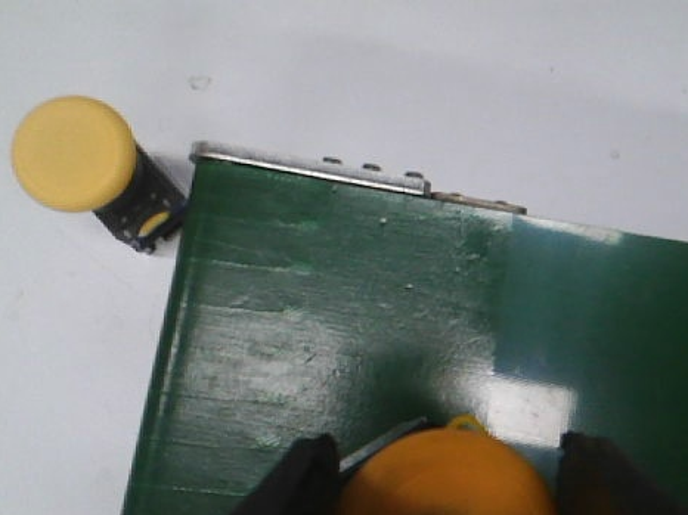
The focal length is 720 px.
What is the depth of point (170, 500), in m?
0.227
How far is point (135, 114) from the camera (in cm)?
30.6
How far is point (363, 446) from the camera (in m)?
0.231
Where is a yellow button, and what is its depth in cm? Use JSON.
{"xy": [76, 146], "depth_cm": 22.9}
